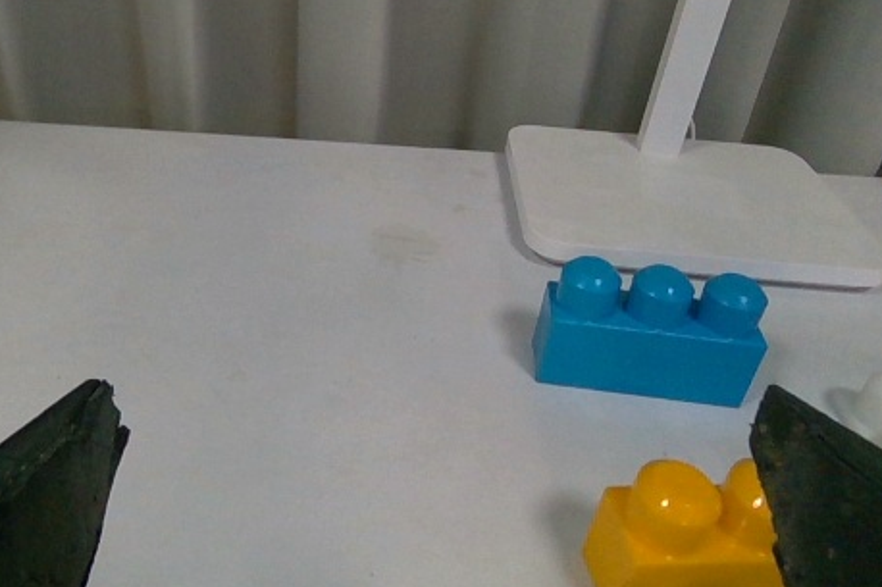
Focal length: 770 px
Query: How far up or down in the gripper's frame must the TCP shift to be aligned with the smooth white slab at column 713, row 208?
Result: 0.143 metres down.
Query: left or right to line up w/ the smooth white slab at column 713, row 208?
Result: Right.
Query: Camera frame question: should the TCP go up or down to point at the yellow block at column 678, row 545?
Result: Down.
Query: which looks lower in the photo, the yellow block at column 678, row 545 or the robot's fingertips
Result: The yellow block at column 678, row 545.
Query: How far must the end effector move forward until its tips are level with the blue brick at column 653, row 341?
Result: 0.201 metres.
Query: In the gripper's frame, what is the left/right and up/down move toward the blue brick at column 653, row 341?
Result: 0.123 metres right / 0.133 metres down.
